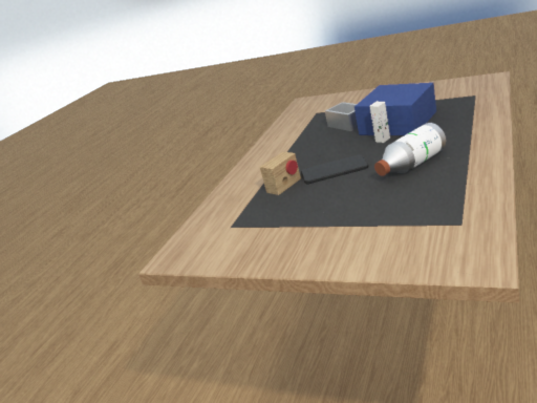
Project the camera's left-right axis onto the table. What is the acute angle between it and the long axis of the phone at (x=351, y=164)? 5 degrees.
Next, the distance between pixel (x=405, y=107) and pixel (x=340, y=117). 8 in.
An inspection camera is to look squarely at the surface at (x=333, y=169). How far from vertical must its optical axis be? 2 degrees.
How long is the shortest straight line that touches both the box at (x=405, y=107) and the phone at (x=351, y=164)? 5 in.
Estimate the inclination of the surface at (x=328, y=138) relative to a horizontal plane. 0 degrees.
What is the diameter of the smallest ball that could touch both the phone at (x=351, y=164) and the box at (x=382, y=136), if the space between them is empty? 3 in.
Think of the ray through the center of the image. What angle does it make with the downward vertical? 63 degrees.
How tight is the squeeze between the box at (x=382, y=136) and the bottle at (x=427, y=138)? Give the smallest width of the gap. 4 in.
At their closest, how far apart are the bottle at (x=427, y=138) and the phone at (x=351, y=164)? 2 in.
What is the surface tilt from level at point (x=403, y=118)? 90 degrees.
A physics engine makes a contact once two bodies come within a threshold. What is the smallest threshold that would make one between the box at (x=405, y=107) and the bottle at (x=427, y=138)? 3 in.
